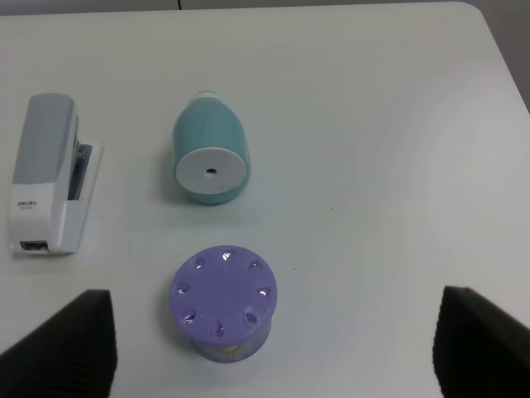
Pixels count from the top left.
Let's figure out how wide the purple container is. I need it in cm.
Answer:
Just about 7.4 centimetres.
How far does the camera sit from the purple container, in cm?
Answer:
Close to 34.7 centimetres.
